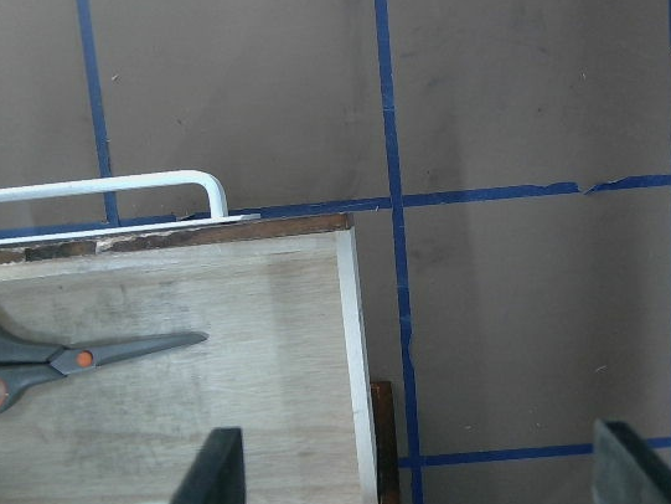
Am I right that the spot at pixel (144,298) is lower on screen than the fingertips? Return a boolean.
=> False.
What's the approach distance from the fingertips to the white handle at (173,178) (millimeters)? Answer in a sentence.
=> Looking down the gripper's axis, the fingertips are behind the white handle at (173,178) by 193 millimeters.
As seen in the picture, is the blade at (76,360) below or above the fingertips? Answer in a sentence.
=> In the picture, the blade at (76,360) is above the fingertips.
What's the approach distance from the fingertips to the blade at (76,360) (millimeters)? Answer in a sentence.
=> Looking down the gripper's axis, the fingertips are behind the blade at (76,360) by 215 millimeters.
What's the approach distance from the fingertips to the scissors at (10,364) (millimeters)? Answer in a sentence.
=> Looking down the gripper's axis, the fingertips are behind the scissors at (10,364) by 214 millimeters.
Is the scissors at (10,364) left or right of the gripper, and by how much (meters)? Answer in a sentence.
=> Centering the tool tip on the scissors at (10,364) calls for a sideways translation of 0.254 meters to the left.
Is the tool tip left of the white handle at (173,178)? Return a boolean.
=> False
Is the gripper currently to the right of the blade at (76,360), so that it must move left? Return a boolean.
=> True
